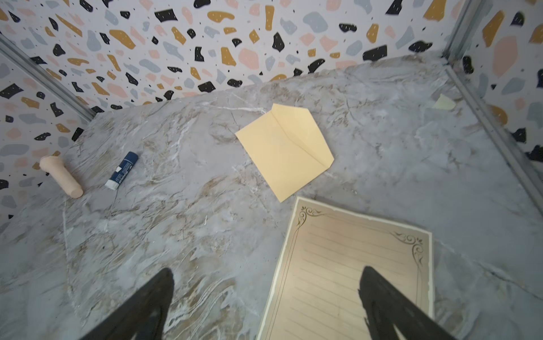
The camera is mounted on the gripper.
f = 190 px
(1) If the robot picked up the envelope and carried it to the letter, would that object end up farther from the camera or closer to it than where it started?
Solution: closer
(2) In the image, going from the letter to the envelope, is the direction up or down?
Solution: up
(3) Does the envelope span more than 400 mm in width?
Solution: no
